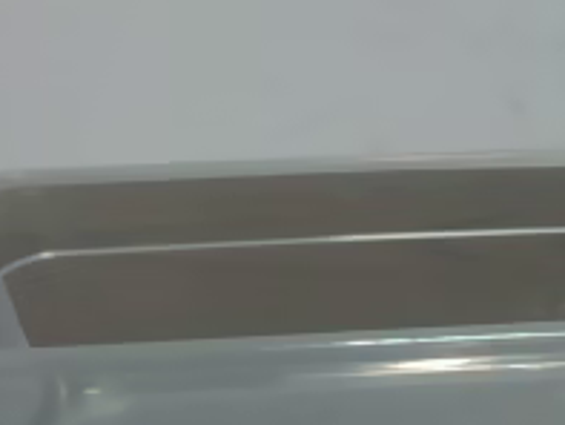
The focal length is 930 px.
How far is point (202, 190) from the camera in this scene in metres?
0.385

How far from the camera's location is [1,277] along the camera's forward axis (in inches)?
15.33

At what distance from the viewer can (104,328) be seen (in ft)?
1.348

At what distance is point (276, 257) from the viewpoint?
39.3 centimetres

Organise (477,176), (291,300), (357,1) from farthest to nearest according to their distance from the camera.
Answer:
(357,1) → (291,300) → (477,176)

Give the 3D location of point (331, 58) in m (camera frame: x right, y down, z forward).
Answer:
(0.032, -0.093, 0.597)

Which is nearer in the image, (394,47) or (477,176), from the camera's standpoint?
(477,176)

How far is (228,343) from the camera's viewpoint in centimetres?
26.1

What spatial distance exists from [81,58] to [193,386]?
398mm

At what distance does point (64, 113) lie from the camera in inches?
25.38

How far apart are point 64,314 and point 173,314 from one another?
0.135 feet

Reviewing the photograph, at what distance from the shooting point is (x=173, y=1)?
60.0cm

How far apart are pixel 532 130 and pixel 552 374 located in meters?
0.364

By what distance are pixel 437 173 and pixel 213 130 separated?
281 mm

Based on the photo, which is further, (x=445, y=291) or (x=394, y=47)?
(x=394, y=47)

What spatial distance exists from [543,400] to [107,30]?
427mm

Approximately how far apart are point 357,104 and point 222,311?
0.238 metres

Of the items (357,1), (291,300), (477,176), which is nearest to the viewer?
(477,176)

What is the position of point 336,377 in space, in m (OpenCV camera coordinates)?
(0.015, 0.045, 0.257)

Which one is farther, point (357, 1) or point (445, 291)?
point (357, 1)

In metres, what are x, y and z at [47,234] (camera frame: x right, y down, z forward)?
(-0.086, 0.010, 0.396)

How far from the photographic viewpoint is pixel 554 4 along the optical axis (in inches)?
21.90

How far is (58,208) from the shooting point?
39.2cm
